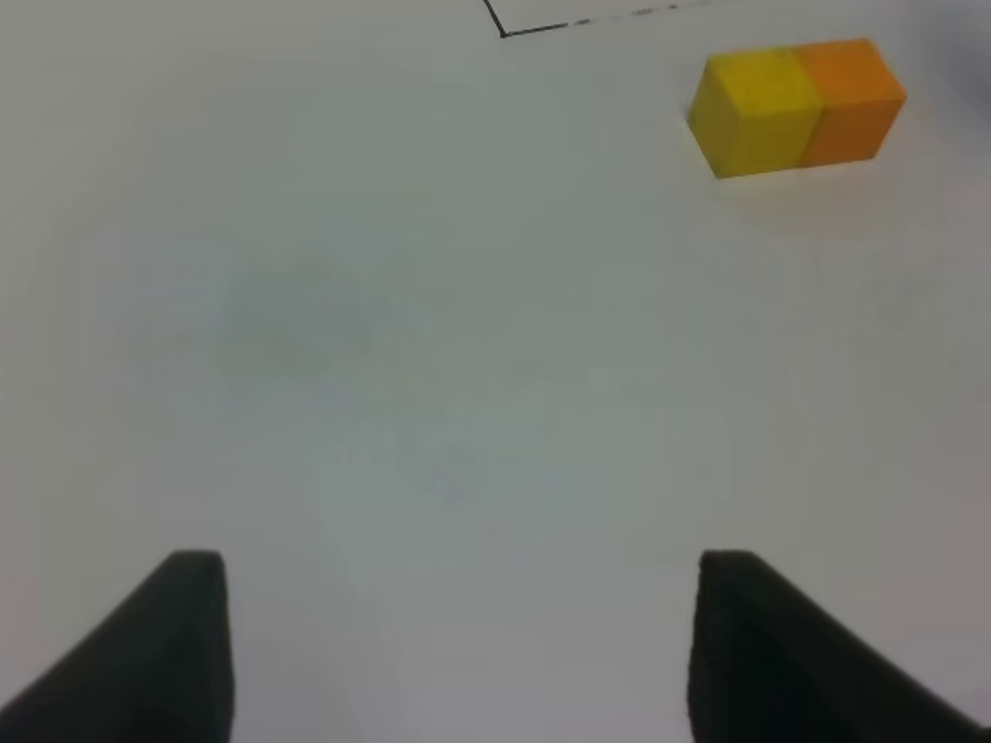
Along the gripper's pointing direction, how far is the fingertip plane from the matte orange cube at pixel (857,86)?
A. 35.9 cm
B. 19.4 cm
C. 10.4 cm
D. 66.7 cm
A
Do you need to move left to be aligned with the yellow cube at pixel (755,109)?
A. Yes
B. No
B
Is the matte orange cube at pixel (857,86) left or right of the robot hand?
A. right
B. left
A
